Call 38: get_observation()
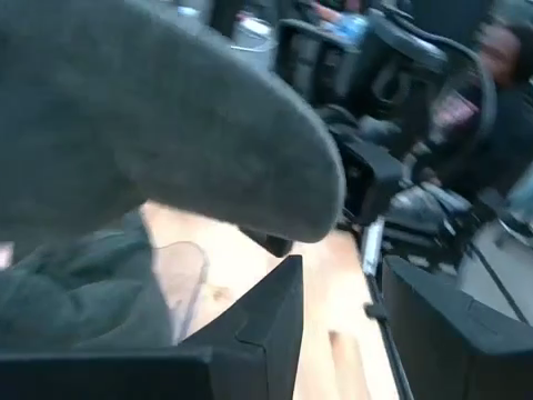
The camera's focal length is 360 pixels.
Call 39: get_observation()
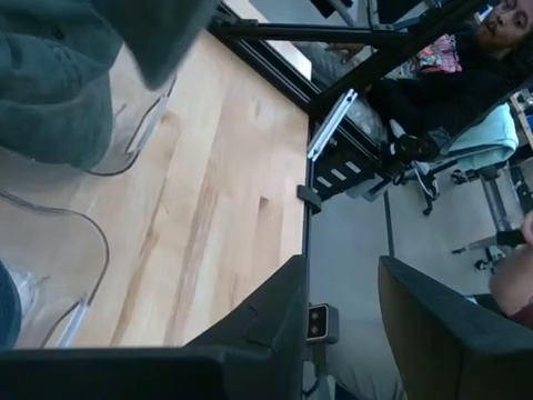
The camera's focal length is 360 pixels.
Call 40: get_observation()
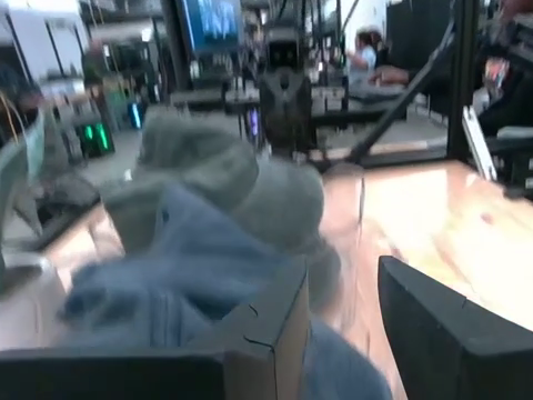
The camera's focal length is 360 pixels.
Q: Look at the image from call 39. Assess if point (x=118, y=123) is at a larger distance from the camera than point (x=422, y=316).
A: yes
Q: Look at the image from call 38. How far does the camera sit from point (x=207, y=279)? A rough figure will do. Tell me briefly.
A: The depth at point (x=207, y=279) is 53 centimetres.
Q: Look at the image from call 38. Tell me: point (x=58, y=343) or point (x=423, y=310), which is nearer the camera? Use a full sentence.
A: When point (x=58, y=343) and point (x=423, y=310) are compared by distance to the camera, the closer is point (x=423, y=310).
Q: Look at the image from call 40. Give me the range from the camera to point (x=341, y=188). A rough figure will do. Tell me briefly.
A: The distance from the camera to point (x=341, y=188) is 64 centimetres.
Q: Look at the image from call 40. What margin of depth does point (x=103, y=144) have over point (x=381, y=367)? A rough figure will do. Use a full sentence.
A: From the camera, point (x=103, y=144) is more distant than point (x=381, y=367) by 433 centimetres.
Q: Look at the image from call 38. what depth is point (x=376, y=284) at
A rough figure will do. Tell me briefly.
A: The image puts point (x=376, y=284) at a depth of 64 centimetres.
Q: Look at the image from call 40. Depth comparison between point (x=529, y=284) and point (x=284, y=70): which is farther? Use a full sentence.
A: Between point (x=529, y=284) and point (x=284, y=70), the more distant from the lens is point (x=284, y=70).
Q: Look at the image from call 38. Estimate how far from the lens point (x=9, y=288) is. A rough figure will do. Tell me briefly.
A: Point (x=9, y=288) has a depth from the camera of 29 centimetres.
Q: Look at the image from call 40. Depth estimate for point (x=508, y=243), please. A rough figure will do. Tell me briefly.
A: The z-distance from the camera to point (x=508, y=243) is 40 centimetres.
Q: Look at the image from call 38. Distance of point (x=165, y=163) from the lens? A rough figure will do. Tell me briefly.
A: Looking through the camera, point (x=165, y=163) is about 12 centimetres away.
